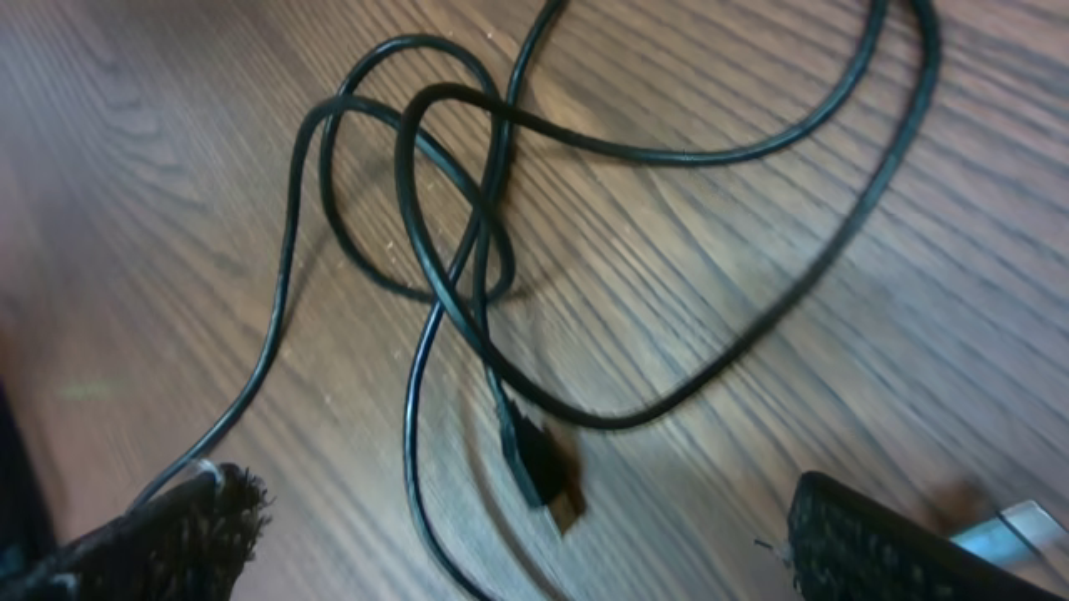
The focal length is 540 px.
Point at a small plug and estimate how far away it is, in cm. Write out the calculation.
Pixel: (537, 458)
Opposite edges: (508, 407), (571, 524)
Size in pixels = √((571 − 508)² + (524 − 407)²) = 133 px
True size ≈ 4.6 cm
Distance = focal length × true size ÷ size in pixels = 540 × 4.6 ÷ 133 = 18.7 cm
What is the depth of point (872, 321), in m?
0.16
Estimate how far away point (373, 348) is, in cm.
22.9
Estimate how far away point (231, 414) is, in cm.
25.6
